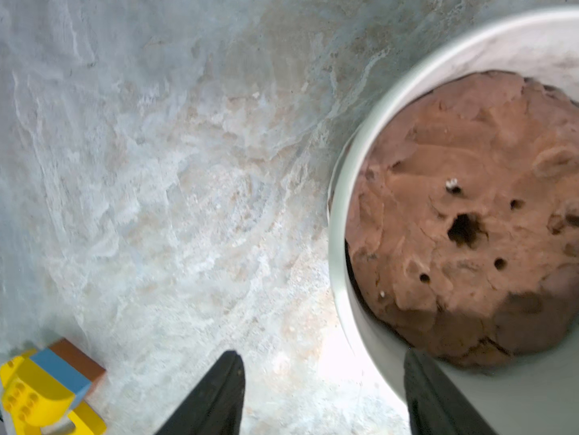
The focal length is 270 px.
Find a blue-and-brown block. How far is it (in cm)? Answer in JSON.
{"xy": [44, 358], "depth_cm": 29.5}
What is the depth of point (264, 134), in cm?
29.7
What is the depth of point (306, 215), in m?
0.30
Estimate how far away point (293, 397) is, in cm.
31.2
